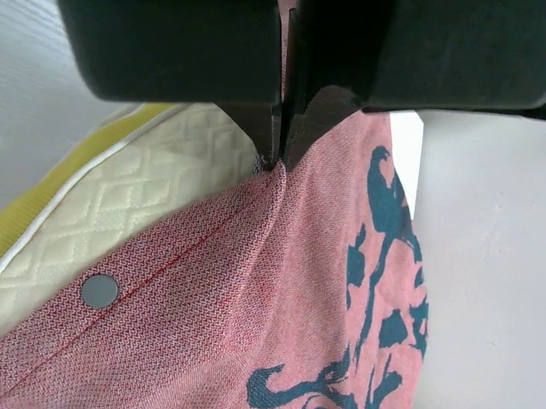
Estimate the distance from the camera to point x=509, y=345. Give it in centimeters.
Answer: The picture puts point x=509, y=345 at a depth of 67 cm.
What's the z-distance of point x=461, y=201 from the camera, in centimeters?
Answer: Relative to the camera, point x=461, y=201 sits at a depth of 74 cm.
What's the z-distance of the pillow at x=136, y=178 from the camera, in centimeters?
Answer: The pillow at x=136, y=178 sits 13 cm from the camera.
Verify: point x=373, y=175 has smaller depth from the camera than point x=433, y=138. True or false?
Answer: True
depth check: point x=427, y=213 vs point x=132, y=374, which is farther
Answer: Given point x=427, y=213 and point x=132, y=374, the farther one from the lens is point x=427, y=213.
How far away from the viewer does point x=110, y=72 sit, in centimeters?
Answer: Measured from the camera, point x=110, y=72 is 3 cm away.
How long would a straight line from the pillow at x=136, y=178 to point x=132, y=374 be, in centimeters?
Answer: Measured point to point, the pillow at x=136, y=178 and point x=132, y=374 are 7 cm apart.
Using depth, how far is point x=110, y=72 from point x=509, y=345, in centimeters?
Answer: From point x=110, y=72 to point x=509, y=345 it is 87 cm.
